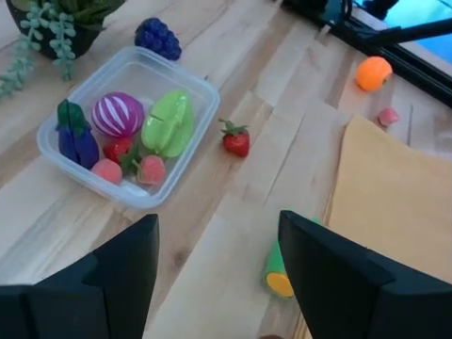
Query: Suppose the picture is mirrored left-to-right. Is the strawberry @ (235, 139) then to the left or right of the blue-purple toy eggplant?
Result: Left
Query: In a left-right flipped copy of this image, is the blue-purple toy eggplant to the right or left of the gripper?
Result: Right
